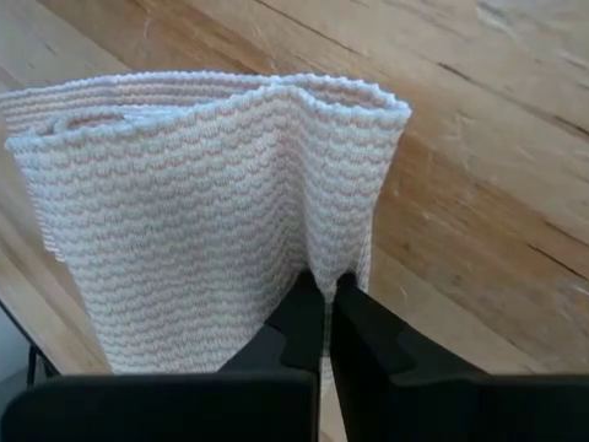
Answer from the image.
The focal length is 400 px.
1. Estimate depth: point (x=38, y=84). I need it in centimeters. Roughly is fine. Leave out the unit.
17
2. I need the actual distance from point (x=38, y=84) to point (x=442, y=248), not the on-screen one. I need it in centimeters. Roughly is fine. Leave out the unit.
18
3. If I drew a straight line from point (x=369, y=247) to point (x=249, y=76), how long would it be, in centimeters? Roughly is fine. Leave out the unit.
5
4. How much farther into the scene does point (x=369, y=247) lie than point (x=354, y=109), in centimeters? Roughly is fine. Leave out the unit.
2
